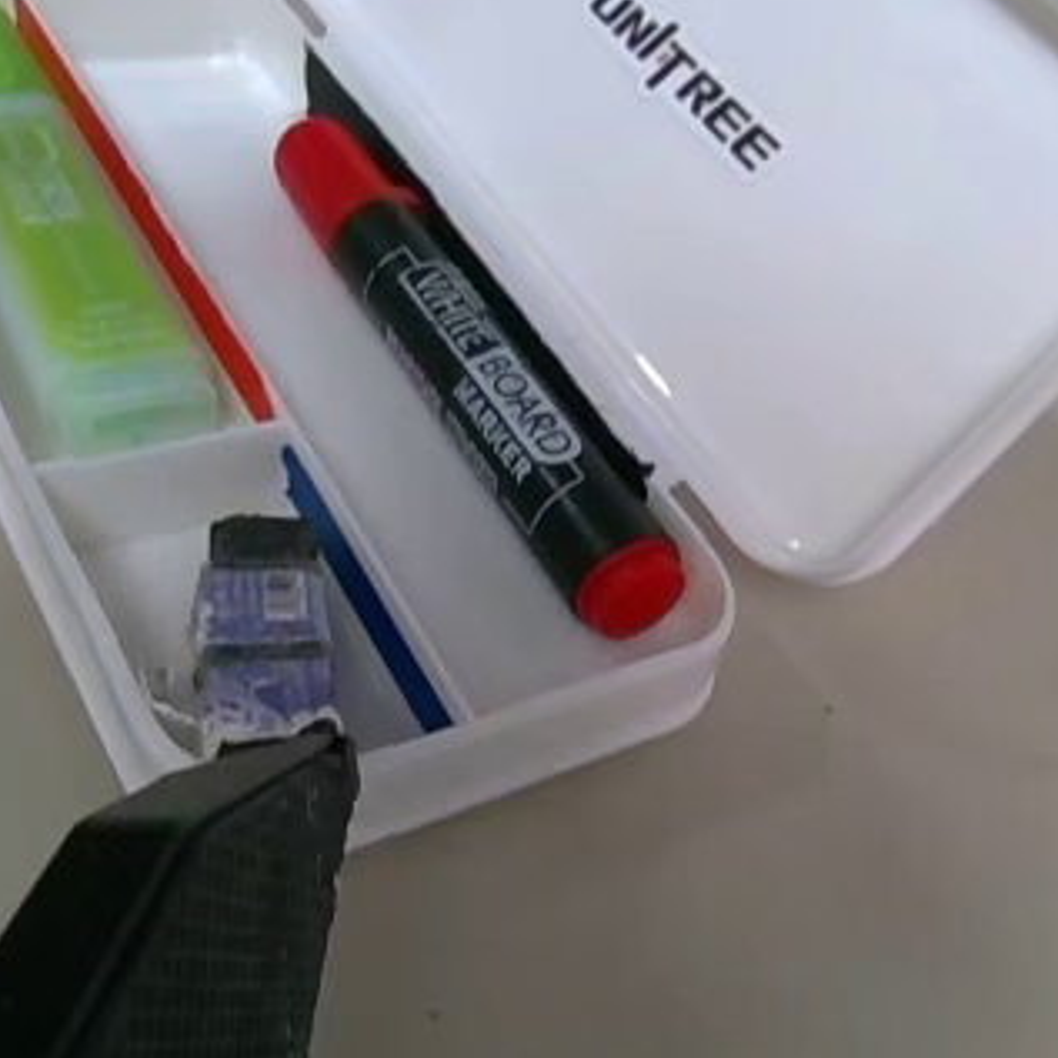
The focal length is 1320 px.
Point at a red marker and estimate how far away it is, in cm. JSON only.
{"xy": [605, 552], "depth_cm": 18.5}
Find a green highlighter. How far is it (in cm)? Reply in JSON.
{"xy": [108, 362], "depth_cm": 18.8}
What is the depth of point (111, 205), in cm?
20.8
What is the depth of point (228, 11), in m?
0.260
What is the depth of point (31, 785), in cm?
16.3
